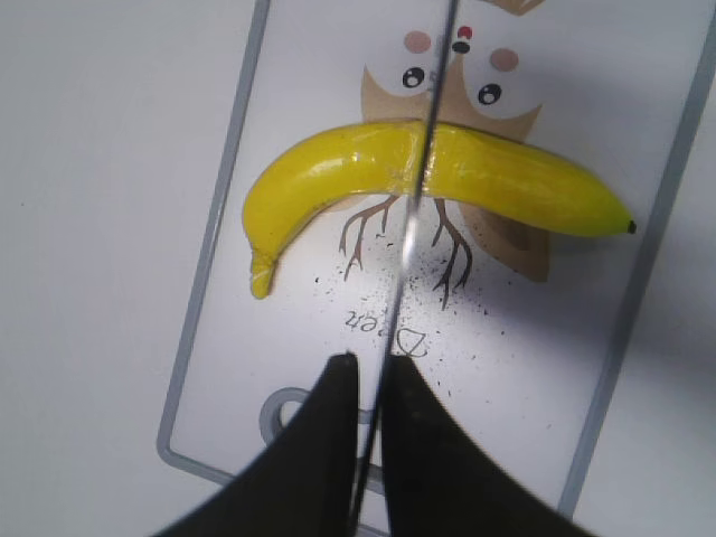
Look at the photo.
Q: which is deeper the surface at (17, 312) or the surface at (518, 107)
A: surface at (17, 312)
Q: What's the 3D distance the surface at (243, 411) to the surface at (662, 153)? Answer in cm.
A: 25.6
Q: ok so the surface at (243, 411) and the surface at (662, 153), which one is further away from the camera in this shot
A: surface at (243, 411)
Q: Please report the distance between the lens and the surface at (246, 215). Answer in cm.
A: 27.5
